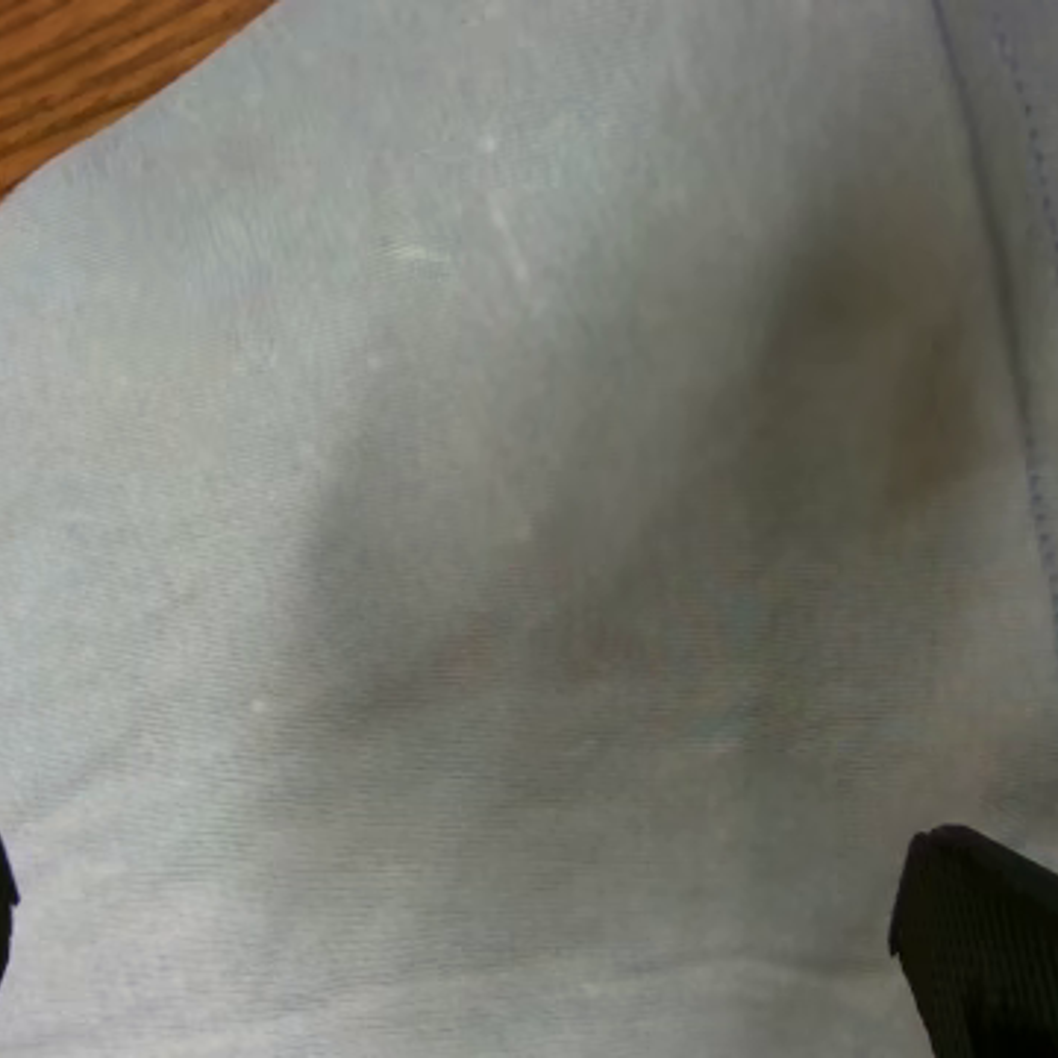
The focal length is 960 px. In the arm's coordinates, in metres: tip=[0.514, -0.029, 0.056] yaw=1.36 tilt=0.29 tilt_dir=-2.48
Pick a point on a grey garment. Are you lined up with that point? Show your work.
Grey garment: at (509, 509)
Spot straight below the gripper: (536, 660)
Offset right in the image ≈ -0.005 m
Offset up in the image ≈ 0.023 m
Image right, in the arm's axes = (cos(yaw), sin(yaw)) = (cos(1.36), sin(1.36)) = (0.209, 0.978)
Image up, in the arm's axes = (-sin(yaw), cos(yaw)) = (-0.978, 0.209)
Move = offset right · image right + offset up · image up = -0.005 · (0.209, 0.978) + 0.023 · (-0.978, 0.209) = (-0.024, 0.000) m
Goal = tip + move = (0.514, -0.029) + (-0.024, 0.000) = (0.490, -0.029) m
Length of the move = √((-0.024)² + 0.000²) = 0.024 m
Lined up (within 0.02 m)? 0.024 ≥ 0.02, so no
